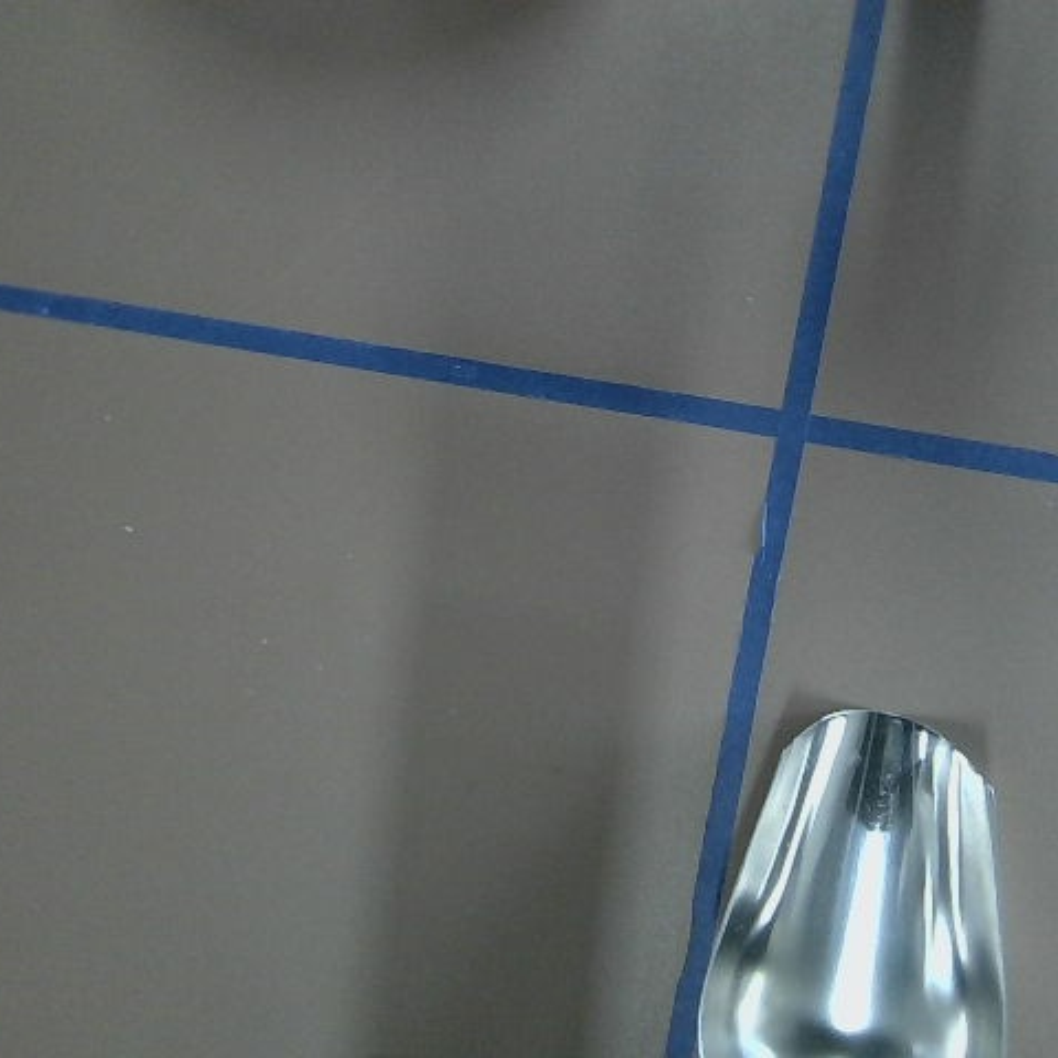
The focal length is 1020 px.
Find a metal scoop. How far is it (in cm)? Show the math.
Position in the image: (860, 931)
Edge pixels: (737, 883), (995, 883)
Apparent size = 995 - 737 = 258 px
True size ~ 8.8 cm
Distance from the camera = focal length * true size / apparent size = 1020 * 8.8 / 258 = 34.8 cm
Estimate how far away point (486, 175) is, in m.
0.370
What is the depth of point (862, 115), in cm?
35.4
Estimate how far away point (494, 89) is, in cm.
36.8
